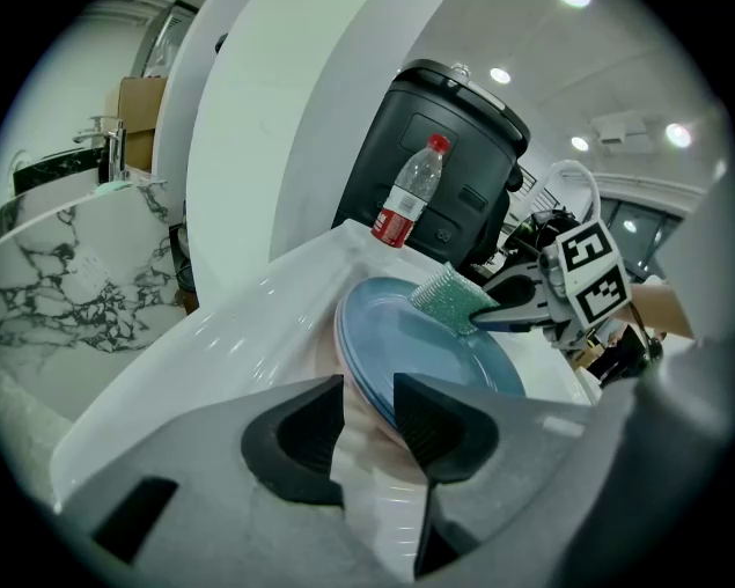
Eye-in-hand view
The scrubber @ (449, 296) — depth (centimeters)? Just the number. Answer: 21.2
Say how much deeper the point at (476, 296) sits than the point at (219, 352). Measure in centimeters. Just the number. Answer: 11.7
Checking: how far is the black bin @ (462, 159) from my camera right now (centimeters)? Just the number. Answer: 42.2
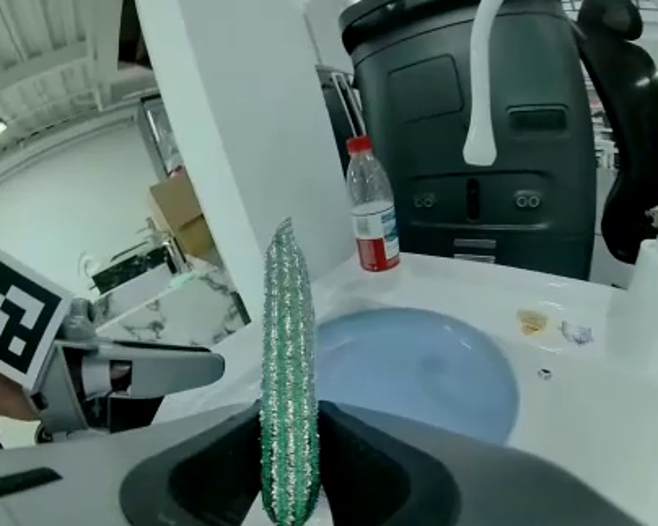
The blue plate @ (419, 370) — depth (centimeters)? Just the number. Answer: 25.8
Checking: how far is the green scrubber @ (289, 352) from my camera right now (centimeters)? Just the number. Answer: 9.5
